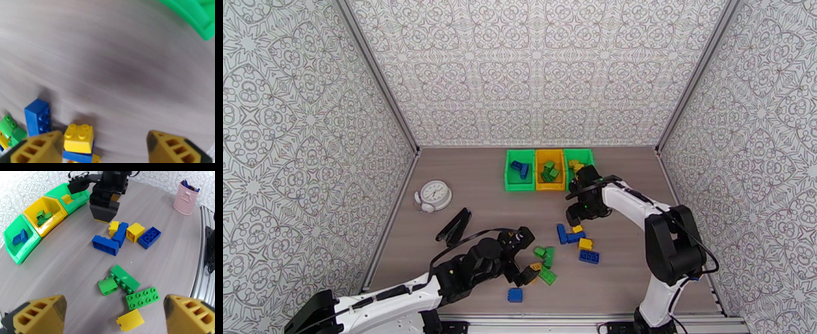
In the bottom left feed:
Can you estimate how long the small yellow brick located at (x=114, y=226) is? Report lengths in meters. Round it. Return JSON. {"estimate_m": 0.04}
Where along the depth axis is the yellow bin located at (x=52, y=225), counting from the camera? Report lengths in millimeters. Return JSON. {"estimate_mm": 314}
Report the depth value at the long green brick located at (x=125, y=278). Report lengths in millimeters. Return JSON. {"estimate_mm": 210}
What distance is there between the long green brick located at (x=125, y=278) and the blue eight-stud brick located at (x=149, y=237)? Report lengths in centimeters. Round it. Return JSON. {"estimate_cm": 13}
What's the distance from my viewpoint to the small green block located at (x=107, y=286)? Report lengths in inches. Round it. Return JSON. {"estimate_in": 8}
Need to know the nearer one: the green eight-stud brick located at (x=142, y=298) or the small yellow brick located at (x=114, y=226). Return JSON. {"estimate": "green eight-stud brick"}
